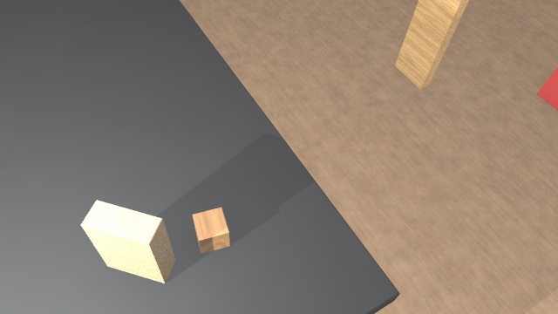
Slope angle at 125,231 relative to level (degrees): 1 deg
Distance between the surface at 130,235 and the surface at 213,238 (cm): 11 cm
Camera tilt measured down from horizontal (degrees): 53 deg
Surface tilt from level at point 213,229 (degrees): 0 deg
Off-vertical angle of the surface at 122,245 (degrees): 0 deg
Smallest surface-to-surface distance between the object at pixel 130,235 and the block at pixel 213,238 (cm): 3 cm
